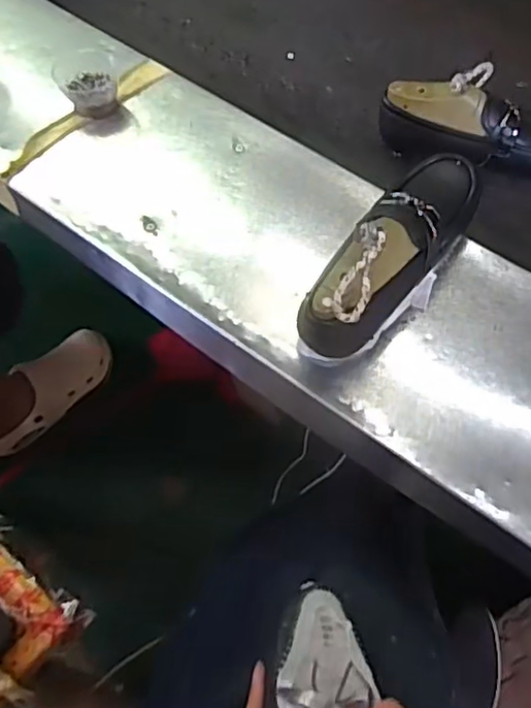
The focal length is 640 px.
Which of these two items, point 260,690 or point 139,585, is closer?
point 260,690

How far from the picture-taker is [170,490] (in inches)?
50.50

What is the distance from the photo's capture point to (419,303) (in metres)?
0.589

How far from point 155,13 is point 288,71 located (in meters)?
0.210

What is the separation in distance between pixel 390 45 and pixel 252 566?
0.647 metres

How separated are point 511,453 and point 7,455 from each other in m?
1.030

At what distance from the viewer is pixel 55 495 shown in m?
1.312

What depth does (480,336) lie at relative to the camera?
56.3 cm

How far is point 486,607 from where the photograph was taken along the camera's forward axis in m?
0.983

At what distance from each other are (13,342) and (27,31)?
2.106 feet

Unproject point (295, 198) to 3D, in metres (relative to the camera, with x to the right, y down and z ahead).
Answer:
(0.034, -0.162, 0.649)

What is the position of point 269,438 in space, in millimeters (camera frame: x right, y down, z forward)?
(19, 128, 1105)

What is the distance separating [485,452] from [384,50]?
0.556 meters

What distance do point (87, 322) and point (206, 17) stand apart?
0.677m

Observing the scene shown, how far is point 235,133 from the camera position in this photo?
70.2 cm

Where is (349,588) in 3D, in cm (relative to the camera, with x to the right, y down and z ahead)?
(8.3, 20.8, 61.8)

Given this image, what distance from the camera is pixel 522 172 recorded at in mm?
678

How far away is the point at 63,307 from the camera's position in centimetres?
133.5

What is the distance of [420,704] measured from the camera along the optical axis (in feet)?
1.817
